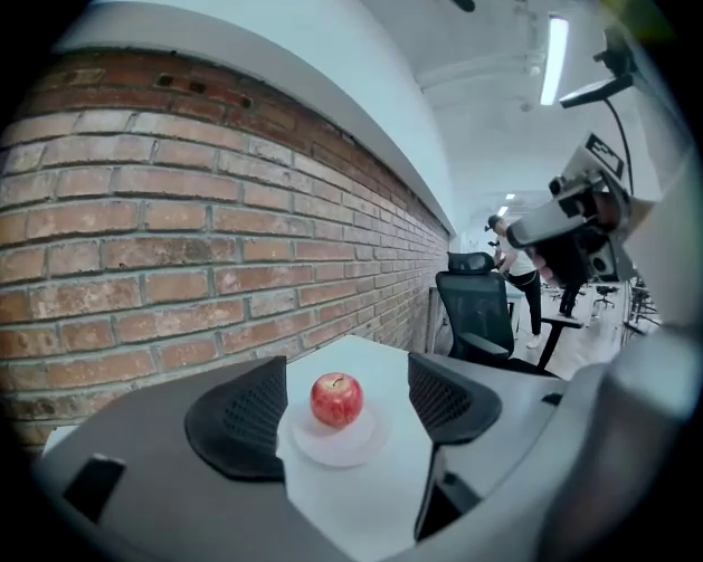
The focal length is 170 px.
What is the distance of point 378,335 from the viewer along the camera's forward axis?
2.394ft

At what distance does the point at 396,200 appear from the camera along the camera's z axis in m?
0.823

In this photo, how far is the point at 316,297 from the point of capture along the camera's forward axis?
44.5cm

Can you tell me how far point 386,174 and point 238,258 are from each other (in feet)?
2.465

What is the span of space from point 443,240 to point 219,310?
2.404m

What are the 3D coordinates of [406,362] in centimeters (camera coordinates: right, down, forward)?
(13.4, 20.0, 38.0)

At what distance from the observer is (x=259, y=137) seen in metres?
0.278

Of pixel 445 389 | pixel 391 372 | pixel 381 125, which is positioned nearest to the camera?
pixel 445 389

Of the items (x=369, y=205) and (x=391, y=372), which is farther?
(x=369, y=205)

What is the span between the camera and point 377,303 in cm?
70.2

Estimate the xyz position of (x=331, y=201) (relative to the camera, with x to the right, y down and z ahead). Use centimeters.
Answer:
(-5.9, -23.4, 46.8)

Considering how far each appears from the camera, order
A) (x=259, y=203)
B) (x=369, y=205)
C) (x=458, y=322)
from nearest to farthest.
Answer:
(x=259, y=203), (x=369, y=205), (x=458, y=322)

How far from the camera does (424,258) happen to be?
1.283 metres

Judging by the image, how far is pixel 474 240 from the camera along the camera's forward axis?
312.8cm

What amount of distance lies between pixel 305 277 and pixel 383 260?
1.375 feet

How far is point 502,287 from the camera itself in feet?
2.884

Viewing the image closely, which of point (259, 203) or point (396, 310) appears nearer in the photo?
point (259, 203)

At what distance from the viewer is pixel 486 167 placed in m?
2.149

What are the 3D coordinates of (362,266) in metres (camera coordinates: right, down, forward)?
(0.040, -0.053, 0.605)

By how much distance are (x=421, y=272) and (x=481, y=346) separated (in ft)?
2.755

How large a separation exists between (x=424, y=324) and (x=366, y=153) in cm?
134.4

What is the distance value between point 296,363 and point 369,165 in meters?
0.747

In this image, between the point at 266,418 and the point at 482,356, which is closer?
the point at 266,418
